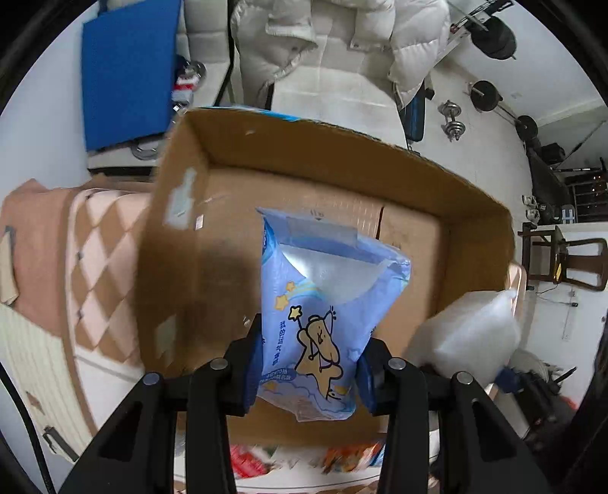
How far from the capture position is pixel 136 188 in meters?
0.243

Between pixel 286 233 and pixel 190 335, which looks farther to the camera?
pixel 190 335

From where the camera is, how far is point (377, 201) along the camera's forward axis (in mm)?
260

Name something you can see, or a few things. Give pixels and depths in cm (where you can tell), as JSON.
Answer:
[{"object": "open cardboard box", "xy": [213, 213], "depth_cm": 22.6}, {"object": "wooden chair", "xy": [570, 262]}, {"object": "blue tissue pack", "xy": [323, 304], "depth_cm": 9.1}]

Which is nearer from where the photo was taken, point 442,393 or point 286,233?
point 442,393

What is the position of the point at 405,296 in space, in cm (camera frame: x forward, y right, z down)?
(27.0, 12.1, 5.0)

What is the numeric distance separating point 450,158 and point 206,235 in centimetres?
149.4

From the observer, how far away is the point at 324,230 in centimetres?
8.9

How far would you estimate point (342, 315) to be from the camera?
0.089 m

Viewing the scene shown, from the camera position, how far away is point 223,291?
231 mm

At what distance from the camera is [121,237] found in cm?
21.7

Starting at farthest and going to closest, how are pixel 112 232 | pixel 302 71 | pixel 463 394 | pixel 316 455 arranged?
pixel 302 71 > pixel 316 455 > pixel 112 232 > pixel 463 394

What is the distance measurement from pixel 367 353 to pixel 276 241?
0.190 feet

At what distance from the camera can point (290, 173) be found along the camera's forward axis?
9.27 inches

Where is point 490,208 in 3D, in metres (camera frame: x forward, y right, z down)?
(0.195, 0.198, -0.051)

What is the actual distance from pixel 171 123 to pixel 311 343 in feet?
2.085

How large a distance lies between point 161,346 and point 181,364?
0.190ft

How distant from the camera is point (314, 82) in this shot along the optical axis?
562 mm
